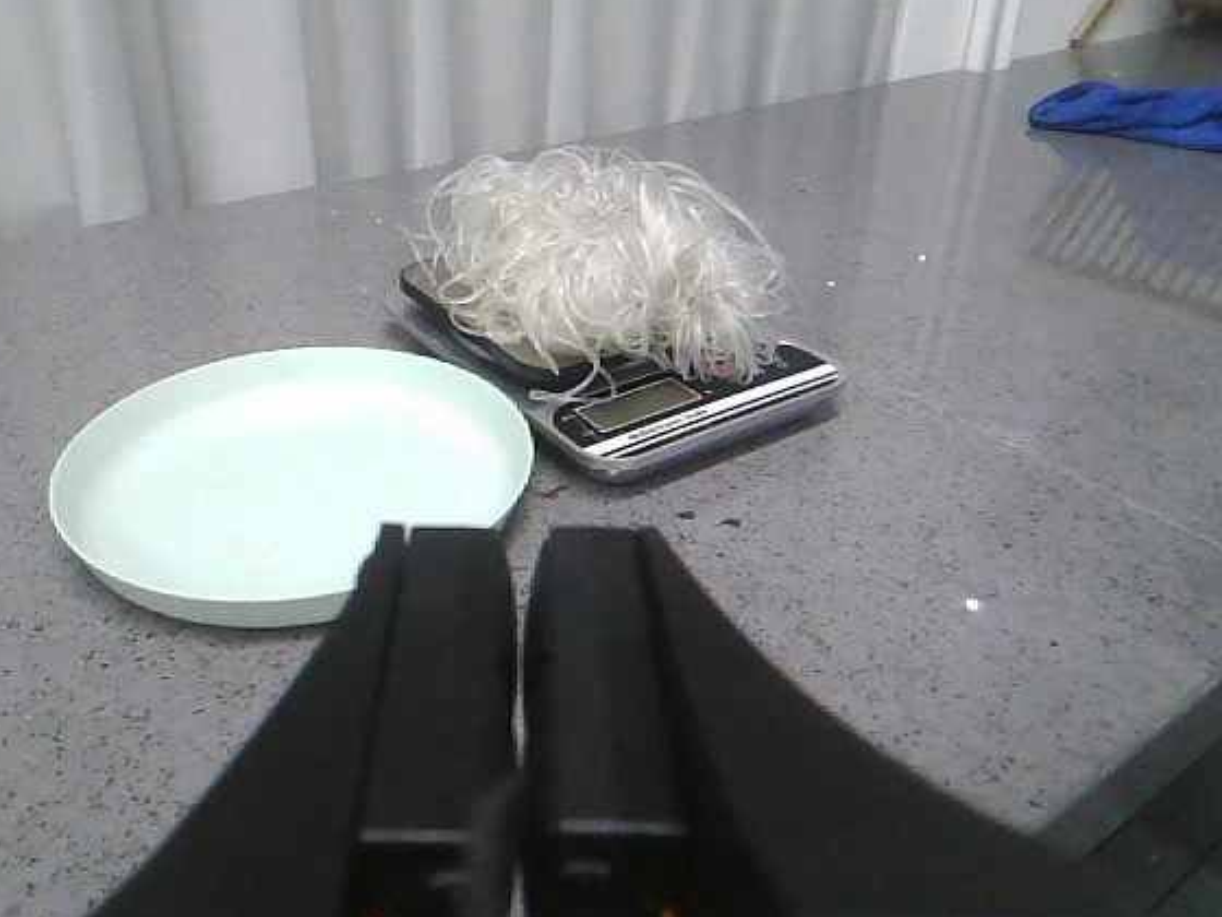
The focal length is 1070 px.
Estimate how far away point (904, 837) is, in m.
0.065
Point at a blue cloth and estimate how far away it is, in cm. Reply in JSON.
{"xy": [1161, 116], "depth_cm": 92.6}
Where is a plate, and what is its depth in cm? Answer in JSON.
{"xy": [225, 498], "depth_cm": 42.3}
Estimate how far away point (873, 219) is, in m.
0.739
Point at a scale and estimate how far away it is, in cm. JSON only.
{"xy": [638, 424], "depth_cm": 44.3}
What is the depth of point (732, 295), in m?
0.459
